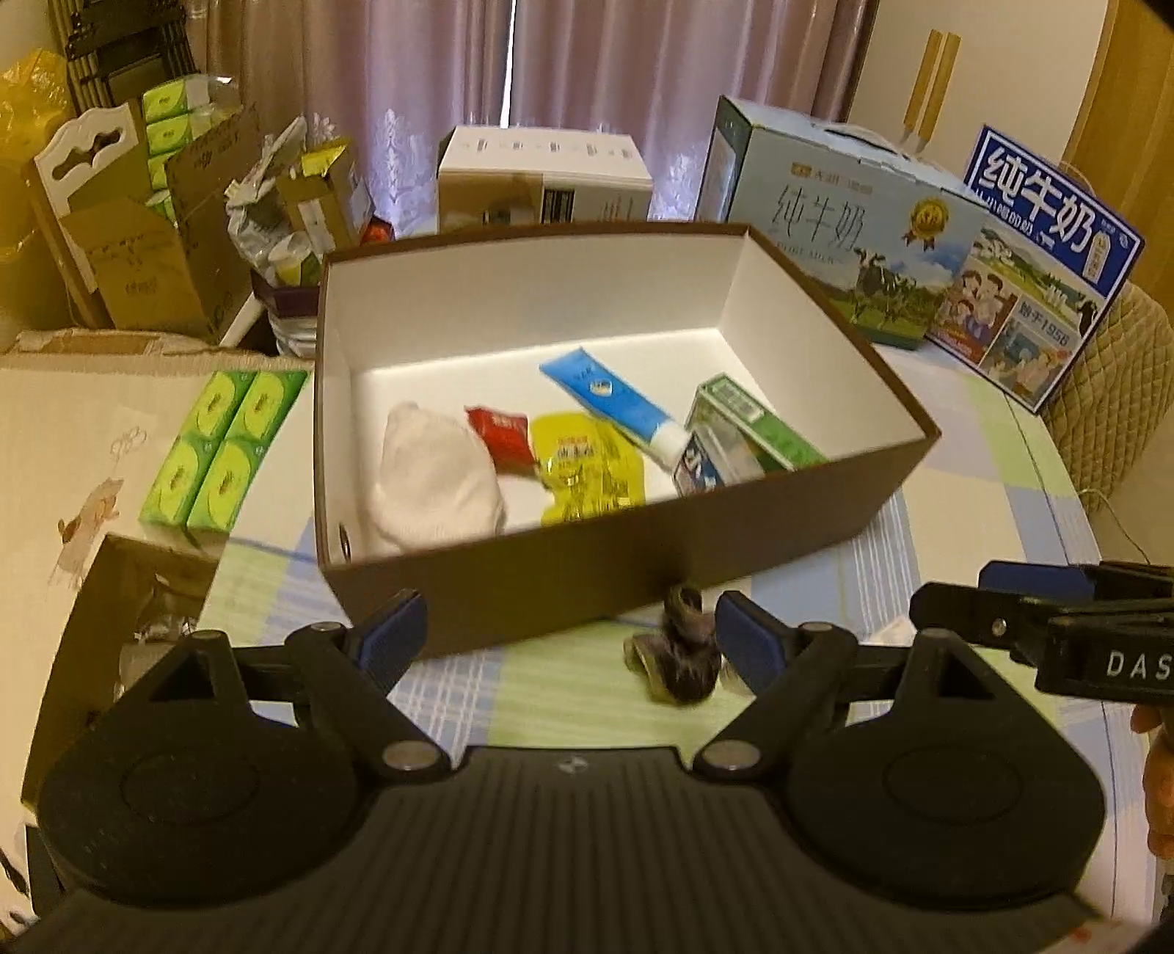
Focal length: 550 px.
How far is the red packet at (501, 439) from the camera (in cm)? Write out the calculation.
Actual size ≈ 4.3 cm
Edge pixels: (495, 410), (509, 475)
Apparent size = √((509 − 495)² + (475 − 410)²) = 66 px
Depth = focal length × actual size ÷ apparent size = 550 × 4.3 ÷ 66 = 35.8 cm
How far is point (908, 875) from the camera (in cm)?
3.5
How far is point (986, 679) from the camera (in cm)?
6.7
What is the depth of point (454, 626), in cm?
24.2
